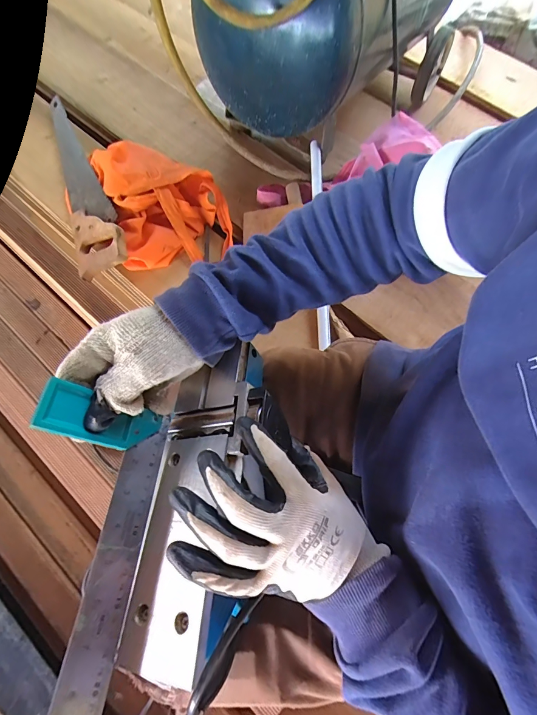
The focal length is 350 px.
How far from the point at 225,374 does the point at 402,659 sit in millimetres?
253

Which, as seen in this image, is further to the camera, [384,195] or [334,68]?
[334,68]

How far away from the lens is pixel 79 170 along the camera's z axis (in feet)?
2.336

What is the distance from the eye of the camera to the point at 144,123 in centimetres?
76.8

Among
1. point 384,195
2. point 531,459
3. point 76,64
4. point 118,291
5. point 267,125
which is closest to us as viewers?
point 531,459

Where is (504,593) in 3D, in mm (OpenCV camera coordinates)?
(150, 150, 220)

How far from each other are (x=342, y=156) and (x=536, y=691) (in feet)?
2.848

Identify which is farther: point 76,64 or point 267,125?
point 76,64

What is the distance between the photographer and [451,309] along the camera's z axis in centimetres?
60.0

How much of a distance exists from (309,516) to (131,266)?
562 mm

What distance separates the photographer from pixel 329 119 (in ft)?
2.039

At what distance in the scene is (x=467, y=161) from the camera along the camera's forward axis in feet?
0.801

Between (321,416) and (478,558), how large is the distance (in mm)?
195

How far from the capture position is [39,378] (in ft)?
2.889

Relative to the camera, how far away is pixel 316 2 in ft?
1.612

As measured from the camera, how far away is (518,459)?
207 mm

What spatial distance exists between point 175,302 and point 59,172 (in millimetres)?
670

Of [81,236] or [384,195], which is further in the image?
[81,236]

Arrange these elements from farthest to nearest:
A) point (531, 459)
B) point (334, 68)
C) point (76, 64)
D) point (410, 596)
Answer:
1. point (76, 64)
2. point (334, 68)
3. point (410, 596)
4. point (531, 459)

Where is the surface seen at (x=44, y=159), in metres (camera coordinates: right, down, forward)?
(-0.490, -0.433, 0.756)

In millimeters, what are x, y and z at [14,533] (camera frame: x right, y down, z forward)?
(-560, 389, 762)

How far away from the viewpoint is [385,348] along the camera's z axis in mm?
442

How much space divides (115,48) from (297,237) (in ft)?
3.324
